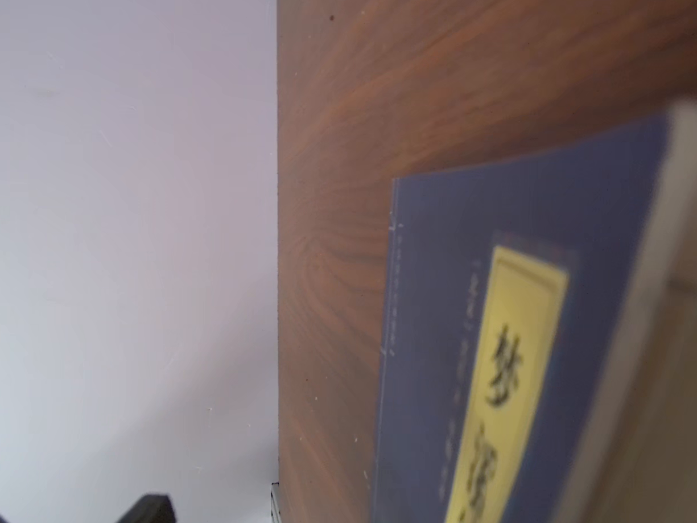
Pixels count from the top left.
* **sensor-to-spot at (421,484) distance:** 151 mm
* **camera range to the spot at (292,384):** 389 mm
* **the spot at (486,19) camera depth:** 123 mm
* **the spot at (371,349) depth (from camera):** 199 mm
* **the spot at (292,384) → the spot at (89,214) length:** 309 mm
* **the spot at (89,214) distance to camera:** 434 mm
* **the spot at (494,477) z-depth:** 113 mm
